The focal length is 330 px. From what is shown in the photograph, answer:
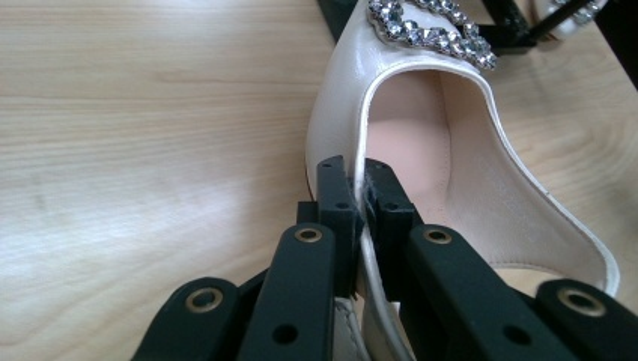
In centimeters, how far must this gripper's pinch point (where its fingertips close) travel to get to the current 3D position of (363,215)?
2.3

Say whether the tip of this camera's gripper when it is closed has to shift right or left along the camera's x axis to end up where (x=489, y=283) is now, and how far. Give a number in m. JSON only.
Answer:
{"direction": "right", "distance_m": 0.021}

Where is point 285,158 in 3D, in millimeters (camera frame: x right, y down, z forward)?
(-20, -13, 189)

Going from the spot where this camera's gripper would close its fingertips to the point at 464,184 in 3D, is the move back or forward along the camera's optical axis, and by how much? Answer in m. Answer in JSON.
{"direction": "forward", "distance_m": 0.050}

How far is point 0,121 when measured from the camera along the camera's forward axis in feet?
0.45

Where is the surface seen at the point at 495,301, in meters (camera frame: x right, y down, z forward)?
(0.030, 0.020, 0.055)

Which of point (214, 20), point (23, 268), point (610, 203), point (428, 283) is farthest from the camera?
point (610, 203)

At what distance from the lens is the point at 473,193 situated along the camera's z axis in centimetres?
15.9

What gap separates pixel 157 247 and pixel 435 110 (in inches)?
5.79

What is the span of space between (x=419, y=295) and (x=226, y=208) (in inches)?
4.58

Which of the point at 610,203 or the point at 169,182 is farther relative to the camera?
the point at 610,203

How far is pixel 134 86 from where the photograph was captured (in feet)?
0.54

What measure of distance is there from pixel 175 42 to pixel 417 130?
142mm

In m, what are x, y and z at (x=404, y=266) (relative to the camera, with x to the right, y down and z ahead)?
(0.021, 0.021, 0.079)

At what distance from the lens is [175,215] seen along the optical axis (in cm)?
15.3

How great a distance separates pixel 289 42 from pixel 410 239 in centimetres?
18.5

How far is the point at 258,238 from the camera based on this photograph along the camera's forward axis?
166 millimetres

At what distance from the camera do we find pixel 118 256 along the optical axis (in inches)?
5.43

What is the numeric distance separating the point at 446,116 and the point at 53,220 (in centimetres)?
18.2

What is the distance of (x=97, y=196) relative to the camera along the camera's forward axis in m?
0.14

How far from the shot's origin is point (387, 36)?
11.9cm

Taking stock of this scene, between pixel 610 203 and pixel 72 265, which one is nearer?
pixel 72 265

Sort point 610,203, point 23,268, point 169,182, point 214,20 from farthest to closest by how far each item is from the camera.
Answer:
point 610,203 → point 214,20 → point 169,182 → point 23,268

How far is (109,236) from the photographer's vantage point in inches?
5.47

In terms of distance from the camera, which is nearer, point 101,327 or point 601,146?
point 101,327

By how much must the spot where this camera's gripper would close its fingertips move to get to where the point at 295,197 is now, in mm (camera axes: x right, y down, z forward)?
(-23, 8, 72)

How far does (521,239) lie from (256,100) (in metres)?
0.15
